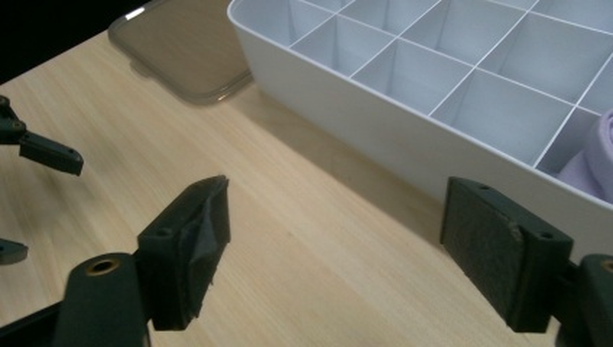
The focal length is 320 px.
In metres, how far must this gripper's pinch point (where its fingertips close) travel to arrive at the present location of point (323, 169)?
0.134

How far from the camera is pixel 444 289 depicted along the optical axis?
0.188 m

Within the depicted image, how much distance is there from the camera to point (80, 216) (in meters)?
0.248

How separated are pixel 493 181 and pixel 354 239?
9.2cm

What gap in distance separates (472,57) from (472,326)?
0.229 meters

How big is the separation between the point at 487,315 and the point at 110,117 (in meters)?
0.352

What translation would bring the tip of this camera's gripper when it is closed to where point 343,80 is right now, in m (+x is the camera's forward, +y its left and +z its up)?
(0.075, -0.013, 0.062)

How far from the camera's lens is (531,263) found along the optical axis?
6.6 centimetres

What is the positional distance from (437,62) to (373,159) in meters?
0.084

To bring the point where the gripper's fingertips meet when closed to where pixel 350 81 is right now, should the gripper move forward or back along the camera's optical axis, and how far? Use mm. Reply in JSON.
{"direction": "forward", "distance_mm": 71}

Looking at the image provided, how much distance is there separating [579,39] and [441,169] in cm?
15.5

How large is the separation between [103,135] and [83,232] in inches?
3.97

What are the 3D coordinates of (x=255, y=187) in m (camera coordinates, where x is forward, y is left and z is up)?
(0.245, 0.039, -0.011)

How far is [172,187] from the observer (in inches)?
10.01

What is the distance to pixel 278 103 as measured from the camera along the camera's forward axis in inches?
11.54

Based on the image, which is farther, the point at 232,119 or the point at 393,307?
the point at 232,119

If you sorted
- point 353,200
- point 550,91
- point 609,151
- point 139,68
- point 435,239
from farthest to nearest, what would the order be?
point 139,68, point 550,91, point 353,200, point 435,239, point 609,151

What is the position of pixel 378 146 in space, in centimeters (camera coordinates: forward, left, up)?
(21.6, -4.9, 1.8)

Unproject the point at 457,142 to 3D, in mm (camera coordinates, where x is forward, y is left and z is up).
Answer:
(157, -76, 15)

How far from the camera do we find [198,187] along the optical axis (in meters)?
0.089

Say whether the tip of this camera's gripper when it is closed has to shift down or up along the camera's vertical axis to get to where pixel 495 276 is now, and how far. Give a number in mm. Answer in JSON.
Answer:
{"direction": "down", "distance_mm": 19}

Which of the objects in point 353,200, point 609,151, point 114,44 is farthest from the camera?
point 114,44

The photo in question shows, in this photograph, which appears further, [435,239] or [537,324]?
[435,239]

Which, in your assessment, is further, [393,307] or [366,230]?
[366,230]

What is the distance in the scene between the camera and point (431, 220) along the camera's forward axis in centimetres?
21.3

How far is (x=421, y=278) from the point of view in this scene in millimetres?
194

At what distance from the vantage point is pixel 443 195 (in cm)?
20.5
